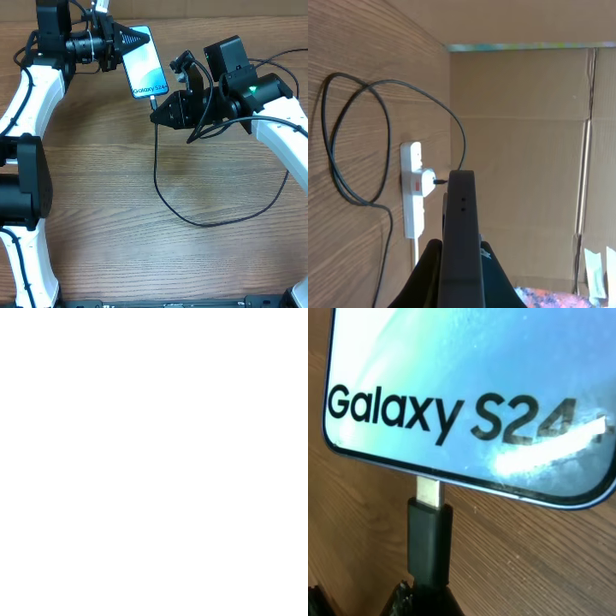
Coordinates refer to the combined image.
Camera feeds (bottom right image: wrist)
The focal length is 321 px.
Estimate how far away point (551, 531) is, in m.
0.27
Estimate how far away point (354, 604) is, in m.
0.47
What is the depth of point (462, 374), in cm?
6.3
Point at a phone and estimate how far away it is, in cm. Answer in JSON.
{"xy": [493, 376], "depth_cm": 5.9}
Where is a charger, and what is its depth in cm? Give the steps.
Position in the image: (428, 544)
Edges: (407, 532), (451, 532)
Apparent span = 451 - 407 = 44 px
Real span ≈ 1.2 cm
Distance = focal length × real span / apparent span = 321 × 1.2 / 44 = 8.8 cm
